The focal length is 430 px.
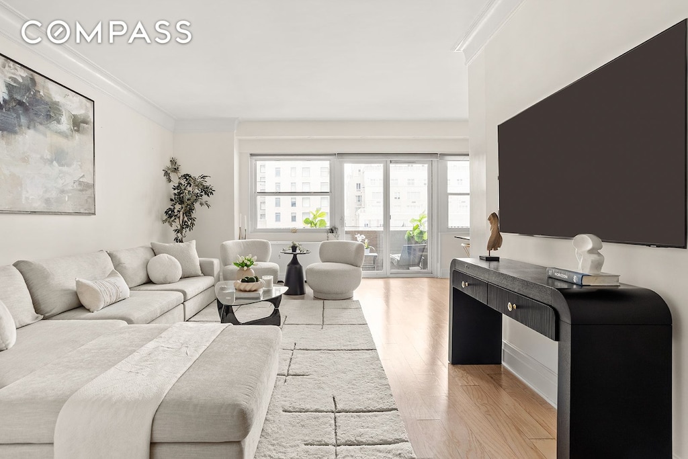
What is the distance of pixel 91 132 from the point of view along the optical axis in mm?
4438

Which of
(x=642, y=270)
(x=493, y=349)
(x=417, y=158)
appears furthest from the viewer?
(x=417, y=158)

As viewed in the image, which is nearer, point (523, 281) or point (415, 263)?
point (523, 281)

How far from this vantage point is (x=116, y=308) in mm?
3396

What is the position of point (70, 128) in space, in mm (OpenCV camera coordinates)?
(-2571, -953, 4062)

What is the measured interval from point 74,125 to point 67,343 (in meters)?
2.54

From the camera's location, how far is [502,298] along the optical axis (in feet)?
7.68

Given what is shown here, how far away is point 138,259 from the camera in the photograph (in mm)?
4672

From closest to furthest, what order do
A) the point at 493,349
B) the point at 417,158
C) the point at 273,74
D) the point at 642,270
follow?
the point at 642,270, the point at 493,349, the point at 273,74, the point at 417,158

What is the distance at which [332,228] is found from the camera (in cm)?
756

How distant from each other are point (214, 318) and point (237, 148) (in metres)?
3.64

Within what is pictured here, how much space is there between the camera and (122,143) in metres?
5.22

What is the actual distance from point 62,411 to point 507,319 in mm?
2790

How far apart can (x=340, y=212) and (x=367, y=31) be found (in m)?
4.22

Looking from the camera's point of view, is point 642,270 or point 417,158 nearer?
point 642,270

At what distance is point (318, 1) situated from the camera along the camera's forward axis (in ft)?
10.3

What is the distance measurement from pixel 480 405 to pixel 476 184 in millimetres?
1901

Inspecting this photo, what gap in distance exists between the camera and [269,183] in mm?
7656

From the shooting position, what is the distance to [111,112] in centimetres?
495

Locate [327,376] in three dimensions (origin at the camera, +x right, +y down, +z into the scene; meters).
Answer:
(-0.11, 0.99, 2.91)

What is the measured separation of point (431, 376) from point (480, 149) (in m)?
1.87

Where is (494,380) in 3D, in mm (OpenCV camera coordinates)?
(1018, 1020, 2918)

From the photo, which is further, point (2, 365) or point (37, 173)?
point (37, 173)
